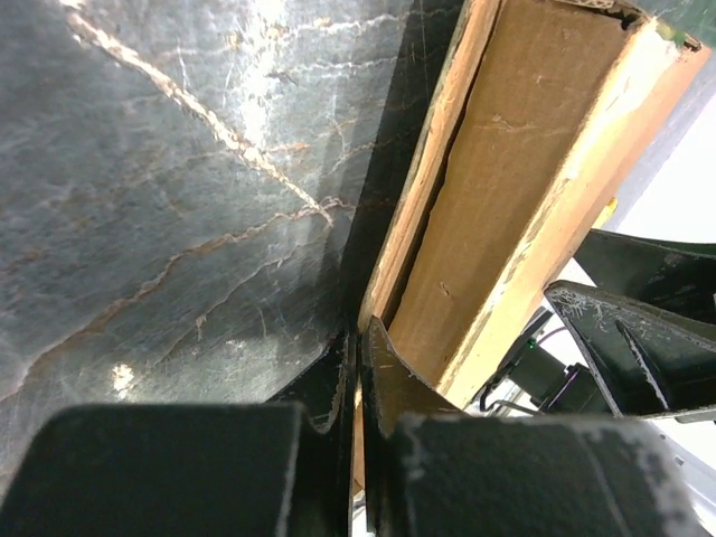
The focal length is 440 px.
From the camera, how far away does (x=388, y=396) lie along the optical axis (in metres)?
0.08

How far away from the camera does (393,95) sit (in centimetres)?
9.8

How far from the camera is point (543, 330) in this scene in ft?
2.07

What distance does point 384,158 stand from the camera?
0.11 m

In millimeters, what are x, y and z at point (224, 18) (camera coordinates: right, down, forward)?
(-20, -35, 61)

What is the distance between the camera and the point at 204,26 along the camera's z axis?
0.06m

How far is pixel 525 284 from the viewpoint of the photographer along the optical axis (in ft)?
0.55

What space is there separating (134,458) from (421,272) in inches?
4.75

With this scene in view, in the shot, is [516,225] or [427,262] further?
[427,262]

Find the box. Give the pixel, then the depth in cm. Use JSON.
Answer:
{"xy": [492, 201], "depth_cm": 11.8}

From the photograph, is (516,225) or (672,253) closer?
(516,225)

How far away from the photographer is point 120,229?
6.9cm

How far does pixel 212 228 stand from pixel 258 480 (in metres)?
0.06

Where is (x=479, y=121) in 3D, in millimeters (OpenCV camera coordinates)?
(29, -38, 112)

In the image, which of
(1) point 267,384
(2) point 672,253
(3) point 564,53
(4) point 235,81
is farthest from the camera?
(2) point 672,253

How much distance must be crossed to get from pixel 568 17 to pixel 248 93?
6.8 centimetres

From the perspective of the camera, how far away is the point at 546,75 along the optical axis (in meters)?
0.10

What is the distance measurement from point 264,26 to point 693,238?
0.81m
